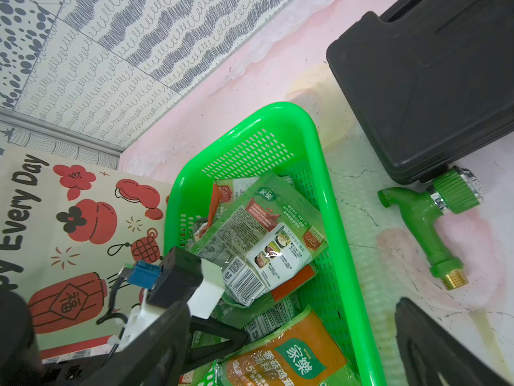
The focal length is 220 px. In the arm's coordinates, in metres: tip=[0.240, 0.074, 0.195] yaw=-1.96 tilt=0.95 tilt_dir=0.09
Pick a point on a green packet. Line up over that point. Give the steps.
Green packet: pixel (297, 356)
Spot straight below the gripper: (355, 293)
Gap right in the picture ~ -0.072 m
Gap up in the picture ~ -0.058 m
Picture right, in the arm's axes = (cos(yaw), sin(yaw)) = (cos(-1.96), sin(-1.96)) = (-0.379, -0.925)
Picture up, in the arm's axes = (-sin(yaw), cos(yaw)) = (0.925, -0.379)
Move = gap right * picture right + gap up * picture up = -0.072 * (-0.379, -0.925) + (-0.058) * (0.925, -0.379) = (-0.026, 0.089) m
Target = tip + move = (0.240, 0.074) + (-0.026, 0.089) = (0.214, 0.163) m
Length of the move = sqrt((-0.026)**2 + 0.089**2) = 0.093 m
Already lined up (within 0.02 m)? 0.093 >= 0.02, so no
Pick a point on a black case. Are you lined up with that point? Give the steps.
Black case: pixel (449, 71)
Spot straight below the gripper: (355, 293)
Gap right in the picture ~ 0.094 m
Gap up in the picture ~ 0.171 m
Picture right, in the arm's axes = (cos(yaw), sin(yaw)) = (cos(-1.96), sin(-1.96)) = (-0.379, -0.925)
Picture up, in the arm's axes = (-sin(yaw), cos(yaw)) = (0.925, -0.379)
Move = gap right * picture right + gap up * picture up = 0.094 * (-0.379, -0.925) + 0.171 * (0.925, -0.379) = (0.123, -0.152) m
Target = tip + move = (0.240, 0.074) + (0.123, -0.152) = (0.363, -0.078) m
Length of the move = sqrt(0.123**2 + (-0.152)**2) = 0.196 m
Lined up (within 0.02 m)? 0.196 >= 0.02, so no
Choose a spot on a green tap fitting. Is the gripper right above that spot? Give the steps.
Green tap fitting: pixel (453, 193)
Spot straight below the gripper: (355, 293)
Gap right in the picture ~ 0.079 m
Gap up in the picture ~ 0.077 m
Picture right, in the arm's axes = (cos(yaw), sin(yaw)) = (cos(-1.96), sin(-1.96)) = (-0.379, -0.925)
Picture up, in the arm's axes = (-sin(yaw), cos(yaw)) = (0.925, -0.379)
Move = gap right * picture right + gap up * picture up = 0.079 * (-0.379, -0.925) + 0.077 * (0.925, -0.379) = (0.041, -0.102) m
Target = tip + move = (0.240, 0.074) + (0.041, -0.102) = (0.281, -0.028) m
Length of the move = sqrt(0.041**2 + (-0.102)**2) = 0.110 m
Lined up (within 0.02 m)? 0.110 >= 0.02, so no
